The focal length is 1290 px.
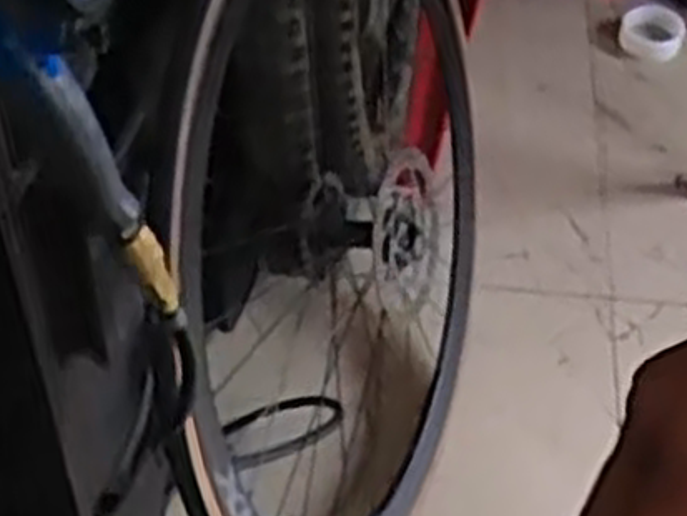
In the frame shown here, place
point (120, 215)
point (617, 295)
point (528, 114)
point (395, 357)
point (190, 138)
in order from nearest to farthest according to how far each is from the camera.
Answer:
point (120, 215) → point (190, 138) → point (395, 357) → point (617, 295) → point (528, 114)

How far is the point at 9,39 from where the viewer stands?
0.532 m

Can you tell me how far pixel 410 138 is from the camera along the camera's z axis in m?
1.457

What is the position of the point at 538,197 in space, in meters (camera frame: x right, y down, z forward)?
(0.242, -0.076, 1.607)

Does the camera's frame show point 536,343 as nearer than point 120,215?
No

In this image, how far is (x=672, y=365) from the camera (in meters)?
0.448

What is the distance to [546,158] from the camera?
1658mm

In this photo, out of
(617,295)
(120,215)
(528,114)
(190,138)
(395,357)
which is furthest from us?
(528,114)

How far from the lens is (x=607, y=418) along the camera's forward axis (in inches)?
53.70

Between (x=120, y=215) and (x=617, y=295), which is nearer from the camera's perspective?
(x=120, y=215)

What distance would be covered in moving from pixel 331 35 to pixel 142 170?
362 mm

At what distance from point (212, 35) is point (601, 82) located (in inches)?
38.22

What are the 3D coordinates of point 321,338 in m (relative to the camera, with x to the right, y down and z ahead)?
(-0.024, 0.088, 1.414)

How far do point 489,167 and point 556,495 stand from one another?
49.7 cm

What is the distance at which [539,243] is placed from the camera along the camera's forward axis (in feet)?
5.155

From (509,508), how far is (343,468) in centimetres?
17.0

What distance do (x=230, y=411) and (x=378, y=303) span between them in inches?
13.05

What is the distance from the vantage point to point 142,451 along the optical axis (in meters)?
1.138

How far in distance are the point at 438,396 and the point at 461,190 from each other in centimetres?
22.2

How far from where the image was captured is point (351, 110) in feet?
4.182

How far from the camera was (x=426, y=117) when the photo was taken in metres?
1.429

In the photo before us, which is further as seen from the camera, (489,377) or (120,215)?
(489,377)

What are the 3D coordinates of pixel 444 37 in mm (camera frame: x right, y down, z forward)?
(105, -229, 1337)
